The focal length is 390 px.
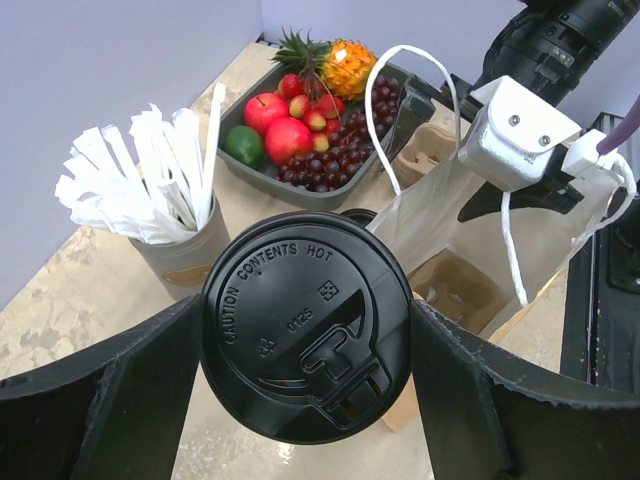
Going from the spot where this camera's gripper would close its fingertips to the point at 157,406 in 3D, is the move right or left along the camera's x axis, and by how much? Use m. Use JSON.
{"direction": "left", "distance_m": 0.037}

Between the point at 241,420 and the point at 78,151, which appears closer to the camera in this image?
the point at 241,420

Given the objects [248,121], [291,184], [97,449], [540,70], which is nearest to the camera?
[97,449]

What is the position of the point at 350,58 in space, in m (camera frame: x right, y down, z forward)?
(0.041, -0.317, 0.666)

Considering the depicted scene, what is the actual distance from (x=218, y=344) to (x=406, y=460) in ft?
1.236

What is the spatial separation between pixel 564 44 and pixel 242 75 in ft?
2.209

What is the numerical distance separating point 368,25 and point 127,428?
86.9cm

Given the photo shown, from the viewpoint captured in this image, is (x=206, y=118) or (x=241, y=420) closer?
(x=241, y=420)

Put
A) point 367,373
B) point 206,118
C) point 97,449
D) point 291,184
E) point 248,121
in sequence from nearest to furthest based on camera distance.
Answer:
point 97,449 < point 367,373 < point 291,184 < point 248,121 < point 206,118

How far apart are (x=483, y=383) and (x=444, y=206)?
1.072 ft

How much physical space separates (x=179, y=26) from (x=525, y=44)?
23.44 inches

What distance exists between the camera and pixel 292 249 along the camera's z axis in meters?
0.148

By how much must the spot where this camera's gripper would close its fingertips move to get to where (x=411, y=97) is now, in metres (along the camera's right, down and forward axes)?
(0.063, -0.119, 0.104)

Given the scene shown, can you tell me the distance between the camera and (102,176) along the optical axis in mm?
377

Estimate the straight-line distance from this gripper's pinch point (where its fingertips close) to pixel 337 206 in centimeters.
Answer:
47.1

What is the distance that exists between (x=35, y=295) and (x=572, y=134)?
24.90 inches

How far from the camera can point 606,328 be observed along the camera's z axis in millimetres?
517

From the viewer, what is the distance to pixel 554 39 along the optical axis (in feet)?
0.803

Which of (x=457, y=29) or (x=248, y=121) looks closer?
(x=248, y=121)

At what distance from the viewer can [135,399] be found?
9.1cm

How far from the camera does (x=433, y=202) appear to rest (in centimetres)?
36.6

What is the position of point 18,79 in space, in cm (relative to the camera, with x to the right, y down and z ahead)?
(-35.3, -18.8, 44.2)

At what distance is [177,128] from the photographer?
39.8cm

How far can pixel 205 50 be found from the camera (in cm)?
73.2

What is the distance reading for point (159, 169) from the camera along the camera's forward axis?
0.430m

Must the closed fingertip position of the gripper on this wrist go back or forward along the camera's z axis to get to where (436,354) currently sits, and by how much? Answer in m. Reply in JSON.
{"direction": "back", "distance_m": 0.040}

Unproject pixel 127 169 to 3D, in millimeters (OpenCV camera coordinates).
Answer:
(-214, -79, 417)
